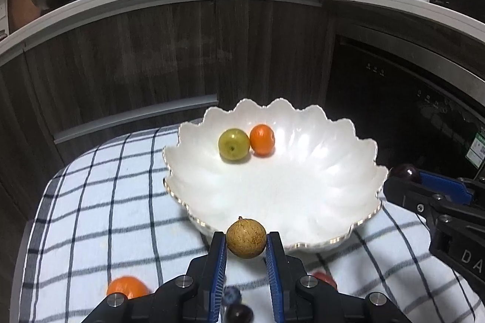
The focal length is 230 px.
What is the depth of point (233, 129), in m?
0.33
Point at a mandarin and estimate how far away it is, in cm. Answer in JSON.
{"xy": [127, 287], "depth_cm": 17.5}
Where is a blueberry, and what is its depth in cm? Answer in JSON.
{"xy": [231, 294], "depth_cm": 19.5}
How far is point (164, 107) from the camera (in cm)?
64.9
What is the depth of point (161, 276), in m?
0.22
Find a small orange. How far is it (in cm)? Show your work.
Location: (261, 140)
Opposite edges: (259, 123), (265, 157)
Span in pixels = sqrt((265 - 259)^2 + (157 - 123)^2) = 35 px
Real span: about 5.2 cm
Depth = focal length * real span / span in pixels = 230 * 5.2 / 35 = 34.2 cm
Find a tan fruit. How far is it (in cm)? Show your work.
Location: (246, 237)
Opposite edges: (232, 224), (261, 253)
Span in pixels = sqrt((261 - 232)^2 + (253 - 224)^2) = 41 px
Real span: about 2.1 cm
Depth = focal length * real span / span in pixels = 230 * 2.1 / 41 = 11.8 cm
